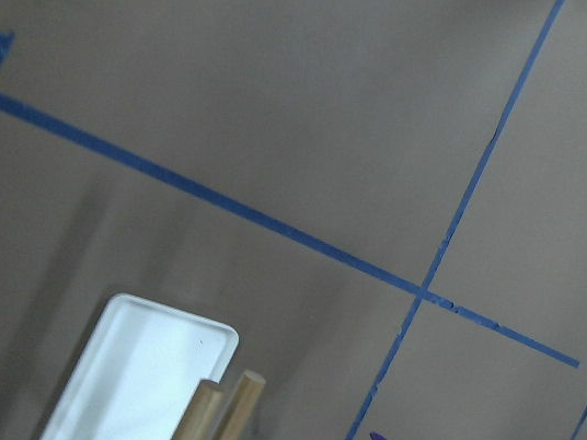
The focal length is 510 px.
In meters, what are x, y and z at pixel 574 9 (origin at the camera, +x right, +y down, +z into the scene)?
(0.288, -0.217, 0.521)

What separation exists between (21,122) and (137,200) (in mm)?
86

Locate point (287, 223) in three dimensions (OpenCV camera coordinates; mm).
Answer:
(-5, 3, 421)

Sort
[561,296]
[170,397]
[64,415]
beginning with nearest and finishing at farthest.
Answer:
[64,415], [170,397], [561,296]

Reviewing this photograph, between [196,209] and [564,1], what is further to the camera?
[564,1]

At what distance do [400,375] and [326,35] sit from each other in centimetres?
33.7

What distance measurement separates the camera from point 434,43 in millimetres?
450

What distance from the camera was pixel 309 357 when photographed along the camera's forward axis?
1.507ft

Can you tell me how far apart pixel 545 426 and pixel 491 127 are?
0.426 meters

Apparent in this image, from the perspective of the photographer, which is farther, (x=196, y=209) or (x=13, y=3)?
(x=196, y=209)

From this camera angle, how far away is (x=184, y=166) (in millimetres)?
373

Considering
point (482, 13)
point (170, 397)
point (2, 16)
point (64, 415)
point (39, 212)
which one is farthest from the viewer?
point (482, 13)

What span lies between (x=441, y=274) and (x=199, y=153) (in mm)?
279

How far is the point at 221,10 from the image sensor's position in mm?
363

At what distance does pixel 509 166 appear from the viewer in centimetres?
52.6

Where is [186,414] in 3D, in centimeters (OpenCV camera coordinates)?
(-5.7, 10.3, 26.9)

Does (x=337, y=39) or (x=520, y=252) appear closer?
(x=337, y=39)

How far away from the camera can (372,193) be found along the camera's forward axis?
0.453 meters

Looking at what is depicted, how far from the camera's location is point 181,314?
15.39 inches

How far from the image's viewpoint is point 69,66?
0.327m

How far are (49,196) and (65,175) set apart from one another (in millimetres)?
17

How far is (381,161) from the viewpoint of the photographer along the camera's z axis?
451 mm

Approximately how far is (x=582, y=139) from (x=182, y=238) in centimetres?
46.2
